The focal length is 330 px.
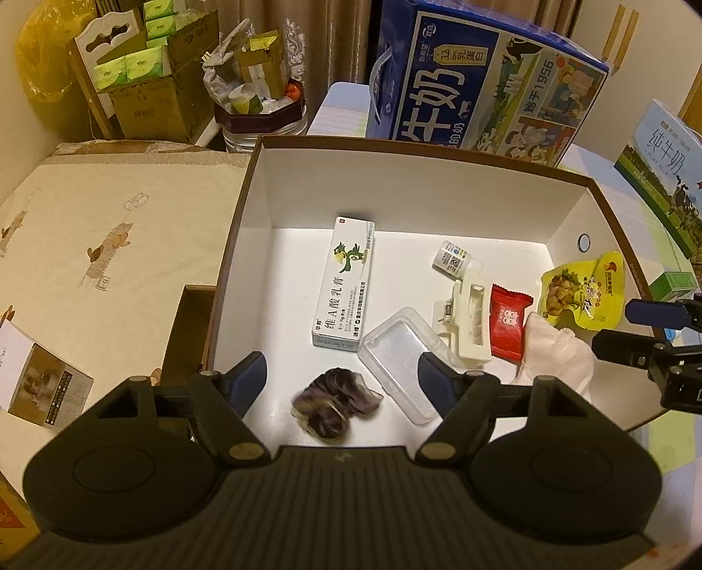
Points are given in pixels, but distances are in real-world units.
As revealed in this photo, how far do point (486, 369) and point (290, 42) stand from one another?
61.39 inches

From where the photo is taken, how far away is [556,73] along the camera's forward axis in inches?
10.13

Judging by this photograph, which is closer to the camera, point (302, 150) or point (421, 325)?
point (302, 150)

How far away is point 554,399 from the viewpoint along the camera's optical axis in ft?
0.242

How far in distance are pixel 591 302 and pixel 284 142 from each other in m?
0.318

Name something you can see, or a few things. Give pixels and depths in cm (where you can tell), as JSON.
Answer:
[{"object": "ointment carton", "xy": [344, 283], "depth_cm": 27.9}, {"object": "dark hair tie", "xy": [335, 405]}, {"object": "yellow snack pouch", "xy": [582, 296], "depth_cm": 25.6}, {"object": "open box", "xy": [245, 210], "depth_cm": 21.3}]

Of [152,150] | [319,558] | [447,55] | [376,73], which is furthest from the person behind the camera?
[152,150]

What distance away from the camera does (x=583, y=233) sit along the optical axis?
286 mm

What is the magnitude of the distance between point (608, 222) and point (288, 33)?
4.962ft

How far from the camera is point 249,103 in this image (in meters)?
0.845

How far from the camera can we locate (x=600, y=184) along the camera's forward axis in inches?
18.14

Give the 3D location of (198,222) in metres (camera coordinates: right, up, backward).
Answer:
(-0.336, 0.128, -0.700)

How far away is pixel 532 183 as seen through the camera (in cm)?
27.6

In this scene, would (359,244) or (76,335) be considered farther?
(76,335)

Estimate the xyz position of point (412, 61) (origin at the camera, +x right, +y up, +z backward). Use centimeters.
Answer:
(6.5, 20.4, -25.4)

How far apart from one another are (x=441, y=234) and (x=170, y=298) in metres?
0.522

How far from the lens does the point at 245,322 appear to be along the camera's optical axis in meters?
0.227

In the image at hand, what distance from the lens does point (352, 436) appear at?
0.236 meters
